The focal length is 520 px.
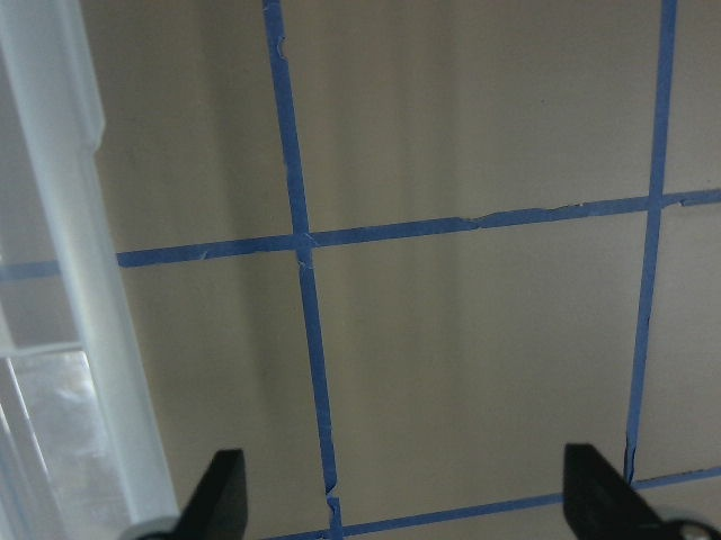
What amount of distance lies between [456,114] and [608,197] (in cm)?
11.9

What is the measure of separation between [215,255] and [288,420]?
0.130 metres

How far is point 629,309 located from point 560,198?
0.103m

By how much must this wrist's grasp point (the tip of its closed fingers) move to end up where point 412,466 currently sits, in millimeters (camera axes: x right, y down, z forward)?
(24, 92, 236)

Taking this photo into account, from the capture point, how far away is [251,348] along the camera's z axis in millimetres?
351

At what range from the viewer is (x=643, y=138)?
33.6 centimetres

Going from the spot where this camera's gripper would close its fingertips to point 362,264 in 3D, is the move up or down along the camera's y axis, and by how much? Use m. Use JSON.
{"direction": "up", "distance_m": 0.061}

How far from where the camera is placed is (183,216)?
31.9 centimetres

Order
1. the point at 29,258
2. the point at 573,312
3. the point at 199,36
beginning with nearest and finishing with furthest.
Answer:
the point at 199,36
the point at 29,258
the point at 573,312

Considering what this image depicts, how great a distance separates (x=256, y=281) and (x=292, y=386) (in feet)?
0.266

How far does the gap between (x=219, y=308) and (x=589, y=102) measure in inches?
10.61

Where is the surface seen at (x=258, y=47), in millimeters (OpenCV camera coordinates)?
(-61, -124, 294)

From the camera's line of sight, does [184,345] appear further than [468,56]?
Yes

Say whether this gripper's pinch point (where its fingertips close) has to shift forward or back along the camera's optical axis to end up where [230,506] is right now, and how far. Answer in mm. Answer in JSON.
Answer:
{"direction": "back", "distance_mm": 32}

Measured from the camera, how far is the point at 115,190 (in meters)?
0.309

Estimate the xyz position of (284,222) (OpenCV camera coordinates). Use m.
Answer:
(-0.052, -0.028, 0.327)

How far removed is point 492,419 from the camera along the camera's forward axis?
391 mm

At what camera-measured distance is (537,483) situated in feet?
1.361

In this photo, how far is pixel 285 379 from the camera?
361mm

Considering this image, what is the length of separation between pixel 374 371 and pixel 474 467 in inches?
4.65

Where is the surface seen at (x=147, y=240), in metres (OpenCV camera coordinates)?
(-0.136, -0.016, 0.321)

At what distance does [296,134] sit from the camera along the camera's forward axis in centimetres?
31.1

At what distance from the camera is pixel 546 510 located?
42.5 cm

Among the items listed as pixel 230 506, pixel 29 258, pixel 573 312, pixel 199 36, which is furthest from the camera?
pixel 573 312

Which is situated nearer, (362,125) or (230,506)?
(230,506)

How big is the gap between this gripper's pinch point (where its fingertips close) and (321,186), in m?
0.200
